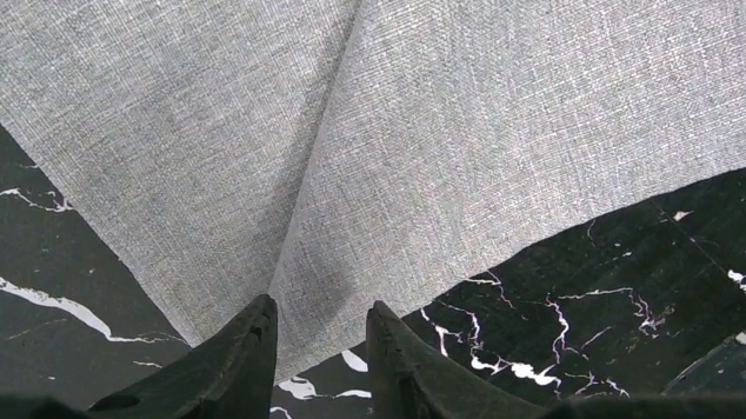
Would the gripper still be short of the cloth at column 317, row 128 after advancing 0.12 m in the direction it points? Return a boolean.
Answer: false
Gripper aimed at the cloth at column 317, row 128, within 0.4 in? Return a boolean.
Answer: false
